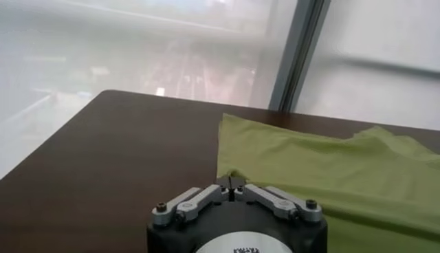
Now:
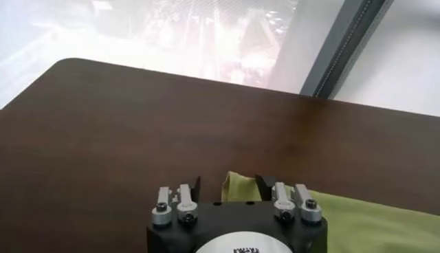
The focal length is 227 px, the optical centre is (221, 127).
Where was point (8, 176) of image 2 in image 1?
[91, 138]
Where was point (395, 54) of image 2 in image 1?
[326, 82]
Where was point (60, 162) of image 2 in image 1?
[116, 134]
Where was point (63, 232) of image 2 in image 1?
[124, 158]
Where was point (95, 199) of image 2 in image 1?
[138, 148]
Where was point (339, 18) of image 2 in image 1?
[282, 61]
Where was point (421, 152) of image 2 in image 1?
[335, 134]
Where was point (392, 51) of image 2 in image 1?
[323, 80]
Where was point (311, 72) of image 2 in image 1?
[270, 97]
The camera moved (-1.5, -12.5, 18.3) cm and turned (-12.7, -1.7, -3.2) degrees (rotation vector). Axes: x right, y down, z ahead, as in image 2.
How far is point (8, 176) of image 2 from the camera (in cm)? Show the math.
Match in image 1: (91, 138)
Lens distortion: small
With the camera's turn undone = (91, 138) rotated by (12.7, 1.7, 3.2) degrees = (99, 80)
Disparity in y = 80 - 176 = -96 px
Pixels from centre = 80 - 127 = -47 px
Depth = (focal length * move down - pixels from centre * move ahead) / disparity = (227 * (-12.5) - (-47) * 18.3) / (-96) = (-2837.5 - (-860.1)) / (-96) = -1977.4 / (-96) = 20.6 cm
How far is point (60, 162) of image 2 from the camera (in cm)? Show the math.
Match in image 1: (116, 134)
Lens distortion: small
With the camera's turn undone = (116, 134) rotated by (12.7, 1.7, 3.2) degrees = (123, 78)
Disparity in y = 78 - 162 = -84 px
Pixels from centre = 78 - 127 = -49 px
Depth = (focal length * move down - pixels from centre * move ahead) / disparity = (227 * (-12.5) - (-49) * 18.3) / (-84) = (-2837.5 - (-896.7)) / (-84) = -1940.8 / (-84) = 23.1 cm
